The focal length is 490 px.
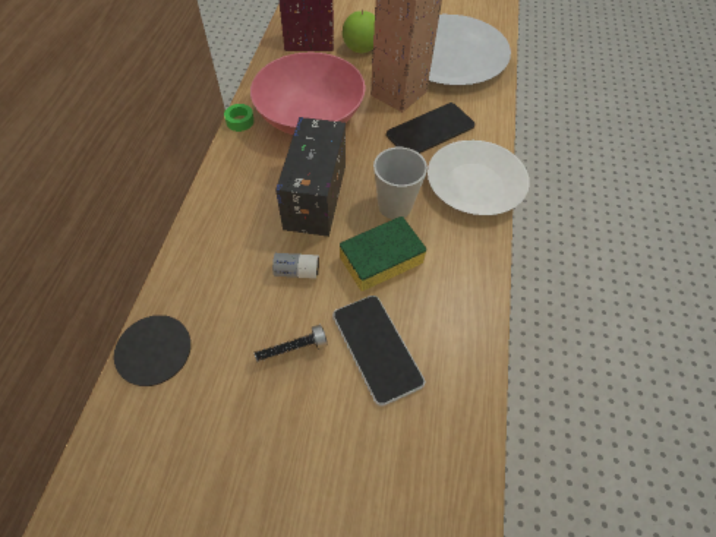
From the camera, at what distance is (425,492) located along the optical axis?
0.55 m

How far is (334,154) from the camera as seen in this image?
27.43 inches

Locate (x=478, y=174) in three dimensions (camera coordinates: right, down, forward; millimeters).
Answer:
(192, -150, 800)

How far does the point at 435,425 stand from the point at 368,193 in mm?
367

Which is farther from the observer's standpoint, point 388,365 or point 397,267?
point 397,267

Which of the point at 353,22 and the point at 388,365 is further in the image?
the point at 353,22

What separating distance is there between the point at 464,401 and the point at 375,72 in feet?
1.87

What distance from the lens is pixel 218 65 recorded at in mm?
2017

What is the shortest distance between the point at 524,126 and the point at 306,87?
47.38 inches

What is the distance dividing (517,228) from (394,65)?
3.026 feet

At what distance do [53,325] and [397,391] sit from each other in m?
0.79

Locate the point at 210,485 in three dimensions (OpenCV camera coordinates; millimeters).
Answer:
(-167, 245, 548)

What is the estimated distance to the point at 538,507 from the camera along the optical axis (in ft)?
3.83

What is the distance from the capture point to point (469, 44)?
3.228 ft

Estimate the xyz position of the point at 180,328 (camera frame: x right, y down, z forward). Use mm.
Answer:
(-236, 80, 645)

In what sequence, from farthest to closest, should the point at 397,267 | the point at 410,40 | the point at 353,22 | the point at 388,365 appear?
the point at 353,22, the point at 410,40, the point at 397,267, the point at 388,365

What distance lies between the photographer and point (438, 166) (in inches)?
31.25

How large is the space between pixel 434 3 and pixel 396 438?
2.067 feet

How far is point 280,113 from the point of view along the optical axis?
867 millimetres

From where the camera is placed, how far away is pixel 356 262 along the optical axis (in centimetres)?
66.8

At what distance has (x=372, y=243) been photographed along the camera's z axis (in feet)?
2.25

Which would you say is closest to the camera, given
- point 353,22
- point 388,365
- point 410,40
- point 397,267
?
point 388,365
